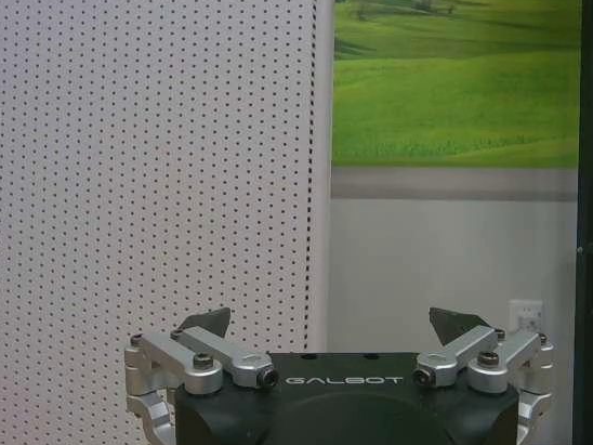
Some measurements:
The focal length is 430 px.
A straight line from the white perforated appliance located at (144, 170) to point (129, 228) would be 8.8 centimeters long.
A straight line from point (582, 426) to point (271, 238) would be 87.8 centimeters long.
A straight line from point (348, 246) to point (38, 278) would be 71.7 centimeters long.
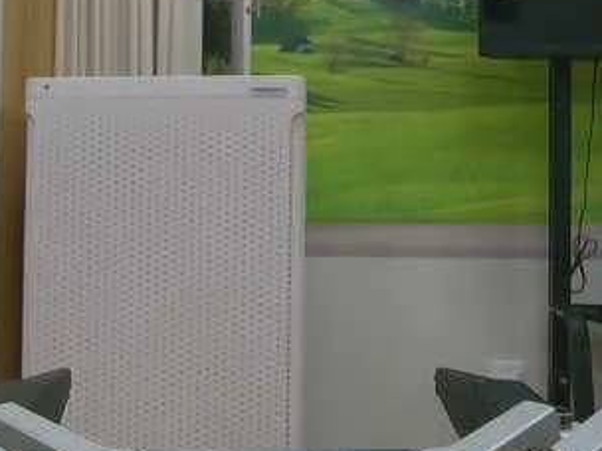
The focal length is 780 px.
A straight line from point (529, 113) to the white perforated appliance located at (163, 264) would be 104.5 centimeters long.
A straight line from point (539, 188) to point (323, 248) would be 55.8 centimeters long.
A straight line from point (464, 80) to point (511, 273) would be 50.4 centimeters long.
